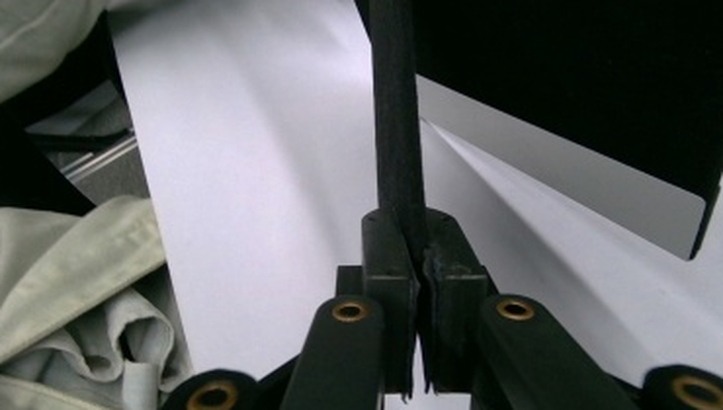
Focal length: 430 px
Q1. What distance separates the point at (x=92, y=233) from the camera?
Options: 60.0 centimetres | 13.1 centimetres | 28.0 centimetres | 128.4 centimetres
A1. 28.0 centimetres

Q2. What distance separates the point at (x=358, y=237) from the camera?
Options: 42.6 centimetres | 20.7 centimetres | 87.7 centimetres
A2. 20.7 centimetres

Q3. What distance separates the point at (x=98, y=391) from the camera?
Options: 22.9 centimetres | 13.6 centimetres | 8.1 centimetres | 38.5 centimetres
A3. 22.9 centimetres

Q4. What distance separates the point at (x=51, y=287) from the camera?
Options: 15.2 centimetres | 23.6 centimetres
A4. 23.6 centimetres

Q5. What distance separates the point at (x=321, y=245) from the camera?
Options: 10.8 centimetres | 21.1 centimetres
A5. 21.1 centimetres

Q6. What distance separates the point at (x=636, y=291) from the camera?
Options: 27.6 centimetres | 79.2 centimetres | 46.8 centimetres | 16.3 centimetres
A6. 16.3 centimetres

